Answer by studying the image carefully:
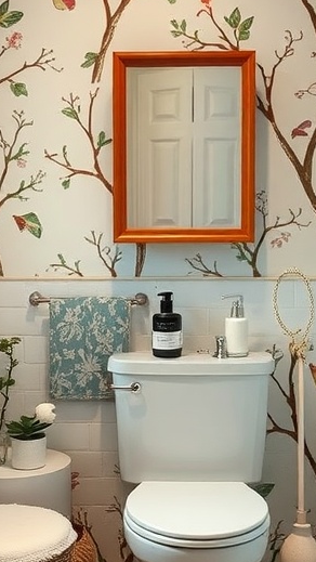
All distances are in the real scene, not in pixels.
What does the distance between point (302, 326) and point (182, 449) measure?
1.85ft

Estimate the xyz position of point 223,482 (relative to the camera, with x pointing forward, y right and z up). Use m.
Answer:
(2.67, 0.20, -0.60)

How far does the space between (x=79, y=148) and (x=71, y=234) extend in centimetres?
27

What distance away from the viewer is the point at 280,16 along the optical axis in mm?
2832

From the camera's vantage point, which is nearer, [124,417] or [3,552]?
[3,552]

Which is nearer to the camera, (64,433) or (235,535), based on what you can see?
(235,535)

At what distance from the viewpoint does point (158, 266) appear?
113 inches

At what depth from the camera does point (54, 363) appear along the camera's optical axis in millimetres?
2857

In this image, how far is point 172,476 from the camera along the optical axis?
107 inches

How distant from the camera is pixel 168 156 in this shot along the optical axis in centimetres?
281

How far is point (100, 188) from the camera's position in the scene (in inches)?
113

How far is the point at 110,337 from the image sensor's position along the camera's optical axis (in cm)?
284

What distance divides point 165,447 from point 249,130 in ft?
3.30

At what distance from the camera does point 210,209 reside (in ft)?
9.24

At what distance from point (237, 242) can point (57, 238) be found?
1.89ft

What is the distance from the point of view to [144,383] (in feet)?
8.82

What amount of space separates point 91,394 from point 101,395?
31 millimetres

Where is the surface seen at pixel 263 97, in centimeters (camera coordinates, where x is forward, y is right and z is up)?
(284, 33, 58)

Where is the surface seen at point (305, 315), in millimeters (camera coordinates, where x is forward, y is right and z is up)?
(2881, 475, -111)

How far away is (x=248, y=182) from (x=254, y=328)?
1.54 ft

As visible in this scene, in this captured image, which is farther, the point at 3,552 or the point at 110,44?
the point at 110,44
